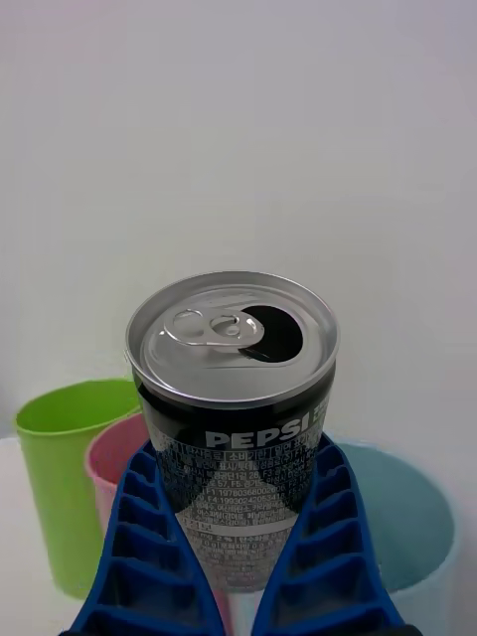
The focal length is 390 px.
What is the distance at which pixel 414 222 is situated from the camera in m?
0.29

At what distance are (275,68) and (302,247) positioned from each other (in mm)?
155

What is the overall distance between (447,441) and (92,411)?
17.20 inches

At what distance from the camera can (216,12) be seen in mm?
356

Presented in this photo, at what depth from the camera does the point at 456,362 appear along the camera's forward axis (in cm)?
29.6

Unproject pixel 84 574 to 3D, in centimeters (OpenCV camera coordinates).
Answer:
(-17.8, 30.3, 46.0)

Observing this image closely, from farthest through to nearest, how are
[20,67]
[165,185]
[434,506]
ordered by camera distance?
[20,67], [165,185], [434,506]

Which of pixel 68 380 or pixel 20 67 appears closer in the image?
pixel 20 67

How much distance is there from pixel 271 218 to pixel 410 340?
162 millimetres

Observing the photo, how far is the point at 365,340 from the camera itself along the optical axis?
0.33 metres

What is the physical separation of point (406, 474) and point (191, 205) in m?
0.32

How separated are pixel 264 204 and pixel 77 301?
1.187 ft

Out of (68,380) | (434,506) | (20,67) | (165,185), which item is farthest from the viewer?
(68,380)

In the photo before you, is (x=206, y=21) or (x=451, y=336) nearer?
(x=451, y=336)

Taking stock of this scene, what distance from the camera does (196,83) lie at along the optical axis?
383mm

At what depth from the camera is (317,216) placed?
1.102 feet

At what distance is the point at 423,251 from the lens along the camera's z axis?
0.29 meters

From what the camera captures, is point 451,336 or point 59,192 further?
point 59,192

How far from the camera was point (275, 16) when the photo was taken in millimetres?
324

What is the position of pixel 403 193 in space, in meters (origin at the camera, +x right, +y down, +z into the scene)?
(0.128, -0.096, 0.292)

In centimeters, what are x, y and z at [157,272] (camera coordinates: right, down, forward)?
(-9.3, -5.8, 47.2)

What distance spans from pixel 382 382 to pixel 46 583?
487 mm

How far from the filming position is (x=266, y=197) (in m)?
0.36
